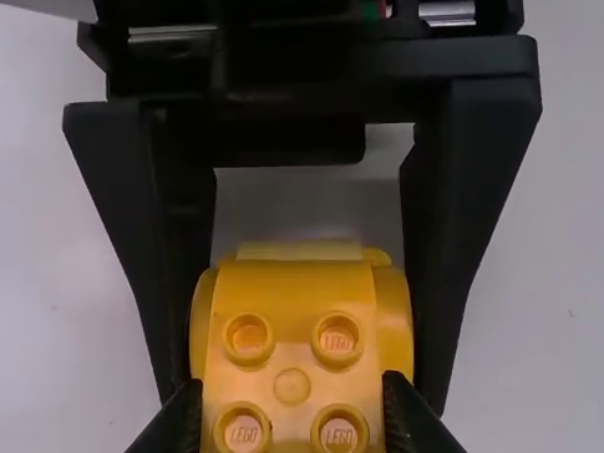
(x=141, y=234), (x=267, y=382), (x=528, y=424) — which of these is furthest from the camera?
(x=528, y=424)

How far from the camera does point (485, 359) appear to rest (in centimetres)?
14.0

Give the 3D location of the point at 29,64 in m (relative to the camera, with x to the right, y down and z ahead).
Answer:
(-0.122, -0.073, 0.213)

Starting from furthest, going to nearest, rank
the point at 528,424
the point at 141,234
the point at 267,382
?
the point at 528,424
the point at 141,234
the point at 267,382

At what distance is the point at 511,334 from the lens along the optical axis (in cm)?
14.4

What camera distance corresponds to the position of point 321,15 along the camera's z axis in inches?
3.61

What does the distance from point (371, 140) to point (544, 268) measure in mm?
73

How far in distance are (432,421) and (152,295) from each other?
0.066 meters

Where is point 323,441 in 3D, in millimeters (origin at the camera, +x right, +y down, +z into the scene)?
(3, 36, 80)

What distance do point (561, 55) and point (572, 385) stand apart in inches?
5.21

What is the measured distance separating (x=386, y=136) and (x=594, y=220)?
0.246 feet

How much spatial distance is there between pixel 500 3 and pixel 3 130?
188 millimetres

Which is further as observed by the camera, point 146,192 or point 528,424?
point 528,424

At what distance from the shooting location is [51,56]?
0.704 ft

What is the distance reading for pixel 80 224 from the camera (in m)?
0.170

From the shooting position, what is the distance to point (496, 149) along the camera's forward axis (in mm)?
97

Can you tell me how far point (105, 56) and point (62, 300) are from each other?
8.8 centimetres

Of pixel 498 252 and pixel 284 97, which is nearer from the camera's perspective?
pixel 284 97

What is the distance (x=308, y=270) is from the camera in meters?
0.098

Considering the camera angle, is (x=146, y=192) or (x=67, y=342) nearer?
(x=146, y=192)

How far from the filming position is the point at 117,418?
0.137 metres

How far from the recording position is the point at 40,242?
0.167 meters

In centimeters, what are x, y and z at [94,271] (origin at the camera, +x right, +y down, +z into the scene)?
(-7.0, 1.5, 16.1)
